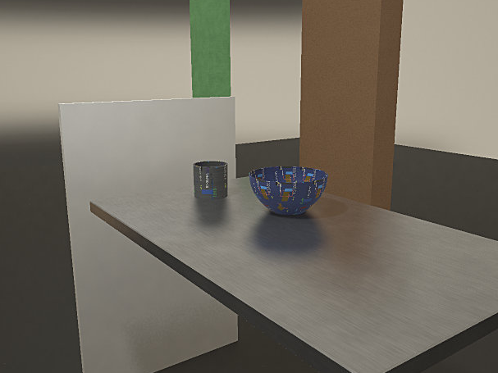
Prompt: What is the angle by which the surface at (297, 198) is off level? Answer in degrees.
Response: 64

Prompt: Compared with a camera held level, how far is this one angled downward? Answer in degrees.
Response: 13

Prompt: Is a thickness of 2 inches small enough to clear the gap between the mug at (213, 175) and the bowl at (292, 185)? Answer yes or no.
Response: yes

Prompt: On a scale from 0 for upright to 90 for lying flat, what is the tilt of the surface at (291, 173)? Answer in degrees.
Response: 10

